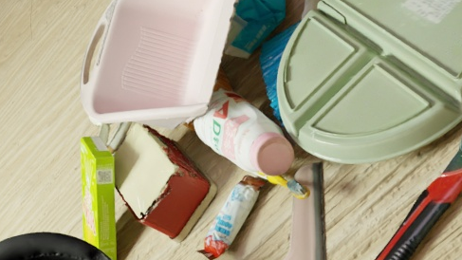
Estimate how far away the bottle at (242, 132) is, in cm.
92.0
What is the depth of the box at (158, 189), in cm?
106.1
